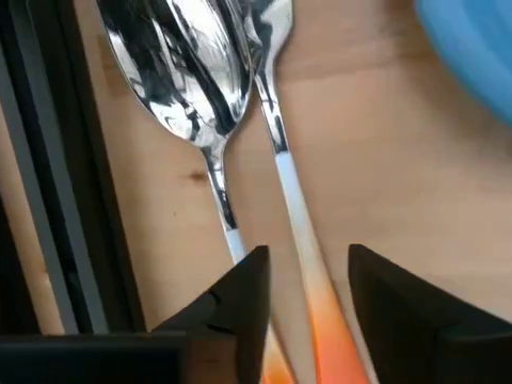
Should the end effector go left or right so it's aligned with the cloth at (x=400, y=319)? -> No cloth in this image
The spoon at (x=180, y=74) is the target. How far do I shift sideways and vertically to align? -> Left: 1.7 inches, up: 2.1 inches
